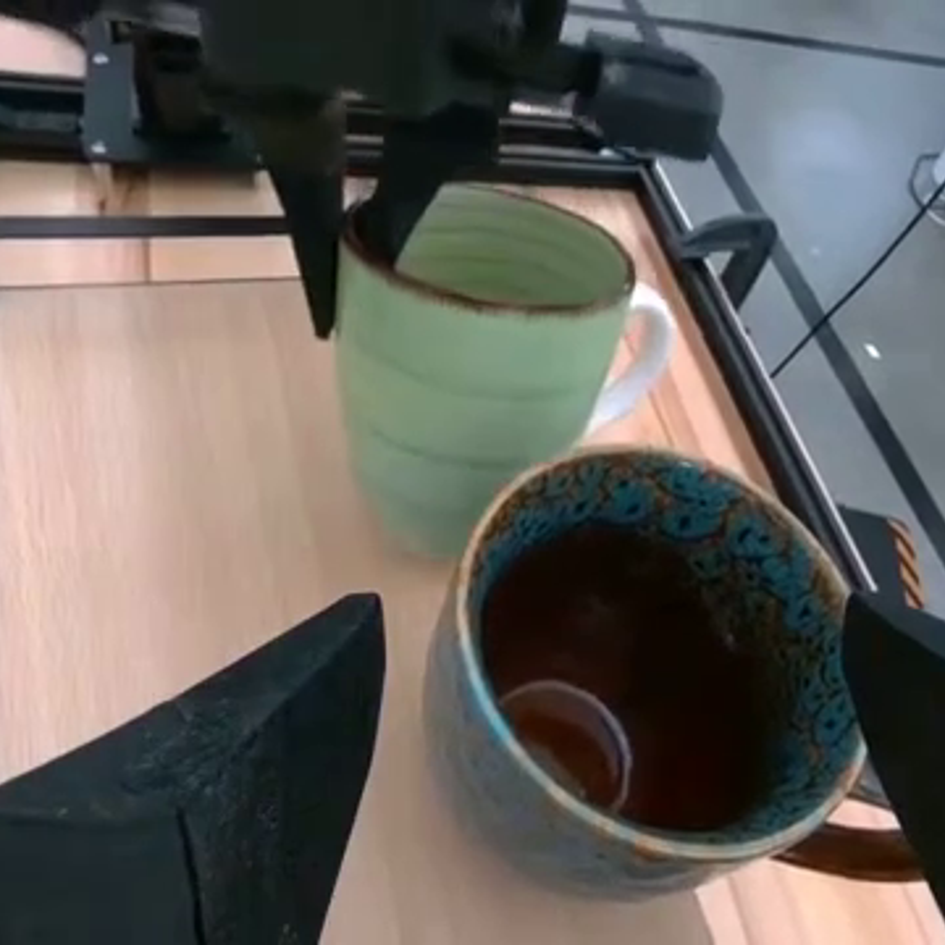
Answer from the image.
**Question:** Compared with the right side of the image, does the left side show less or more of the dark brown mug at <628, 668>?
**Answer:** Less

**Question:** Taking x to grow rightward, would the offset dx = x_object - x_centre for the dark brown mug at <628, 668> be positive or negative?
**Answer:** Positive

